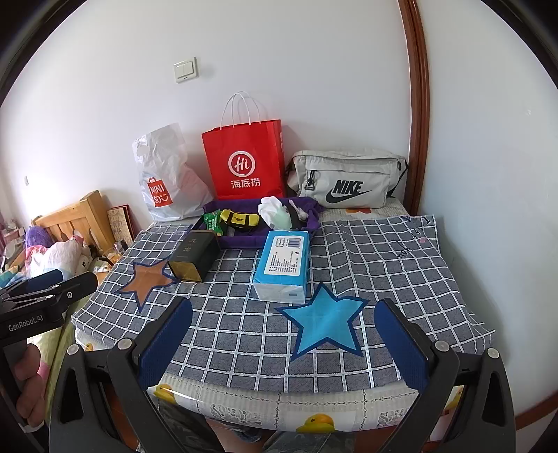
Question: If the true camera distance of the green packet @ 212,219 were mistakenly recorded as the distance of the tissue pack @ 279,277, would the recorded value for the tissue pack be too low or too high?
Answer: too high

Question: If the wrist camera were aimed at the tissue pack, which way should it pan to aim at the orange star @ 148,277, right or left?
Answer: left

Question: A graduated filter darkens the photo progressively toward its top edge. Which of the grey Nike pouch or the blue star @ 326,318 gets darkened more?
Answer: the grey Nike pouch

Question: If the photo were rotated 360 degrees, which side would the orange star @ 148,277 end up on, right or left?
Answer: left

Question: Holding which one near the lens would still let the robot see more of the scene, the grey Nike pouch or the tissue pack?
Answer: the tissue pack

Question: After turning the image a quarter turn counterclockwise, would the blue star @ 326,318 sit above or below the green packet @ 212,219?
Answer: above

